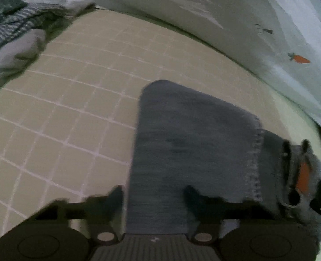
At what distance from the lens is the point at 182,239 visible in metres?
0.05

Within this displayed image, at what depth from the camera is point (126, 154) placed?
0.579 feet

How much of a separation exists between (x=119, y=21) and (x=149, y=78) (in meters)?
0.23

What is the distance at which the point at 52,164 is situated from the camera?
14.2 cm

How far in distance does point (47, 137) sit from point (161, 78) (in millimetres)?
191

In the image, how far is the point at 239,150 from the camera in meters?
0.19

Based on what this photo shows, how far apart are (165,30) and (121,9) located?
155mm

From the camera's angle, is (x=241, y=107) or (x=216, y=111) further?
(x=241, y=107)

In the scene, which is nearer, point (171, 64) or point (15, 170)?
point (15, 170)

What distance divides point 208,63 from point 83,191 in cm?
35.1

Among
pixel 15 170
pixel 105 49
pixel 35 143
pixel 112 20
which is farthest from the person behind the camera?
pixel 112 20

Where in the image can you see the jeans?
(188, 132)

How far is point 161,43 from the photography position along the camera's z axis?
32.9cm

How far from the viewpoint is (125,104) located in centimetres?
21.1

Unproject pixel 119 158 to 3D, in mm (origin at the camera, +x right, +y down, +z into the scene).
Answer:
(-44, 30, 171)

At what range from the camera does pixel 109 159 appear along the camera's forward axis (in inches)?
6.57

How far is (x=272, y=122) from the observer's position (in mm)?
320

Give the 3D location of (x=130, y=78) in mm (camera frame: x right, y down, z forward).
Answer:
(-45, -80, 239)
